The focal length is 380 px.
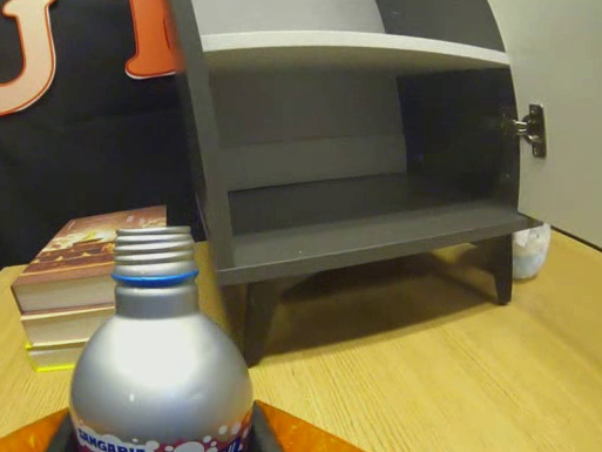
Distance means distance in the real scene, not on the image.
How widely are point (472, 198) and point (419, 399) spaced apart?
302 millimetres

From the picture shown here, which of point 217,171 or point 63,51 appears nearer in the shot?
point 217,171

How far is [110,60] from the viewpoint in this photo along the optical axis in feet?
2.035

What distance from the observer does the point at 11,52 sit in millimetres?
548

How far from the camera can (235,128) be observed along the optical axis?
0.554m

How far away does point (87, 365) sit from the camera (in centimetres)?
9.6

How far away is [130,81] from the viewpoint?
0.644m

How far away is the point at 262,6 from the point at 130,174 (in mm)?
455

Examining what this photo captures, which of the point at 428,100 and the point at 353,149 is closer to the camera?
the point at 428,100

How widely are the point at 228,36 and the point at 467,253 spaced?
0.565 m

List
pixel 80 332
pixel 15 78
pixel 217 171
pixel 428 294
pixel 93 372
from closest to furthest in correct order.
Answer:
pixel 93 372
pixel 217 171
pixel 80 332
pixel 428 294
pixel 15 78

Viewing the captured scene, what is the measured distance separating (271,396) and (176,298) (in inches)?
10.52

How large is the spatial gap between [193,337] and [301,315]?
375mm

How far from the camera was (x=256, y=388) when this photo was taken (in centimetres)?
34.3

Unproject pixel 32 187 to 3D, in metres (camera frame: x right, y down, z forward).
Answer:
(-0.549, -0.103, 0.644)

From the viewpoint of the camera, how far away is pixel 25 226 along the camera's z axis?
2.187 ft

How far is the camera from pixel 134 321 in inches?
4.20

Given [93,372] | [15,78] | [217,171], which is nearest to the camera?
[93,372]

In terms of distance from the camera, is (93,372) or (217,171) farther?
(217,171)

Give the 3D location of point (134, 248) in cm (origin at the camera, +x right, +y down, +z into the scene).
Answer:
(-5.2, 0.8, 11.1)

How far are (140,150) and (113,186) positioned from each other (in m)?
0.102

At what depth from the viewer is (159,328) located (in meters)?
0.107

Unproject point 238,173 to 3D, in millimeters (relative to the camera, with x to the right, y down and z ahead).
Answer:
(-93, -92, 576)
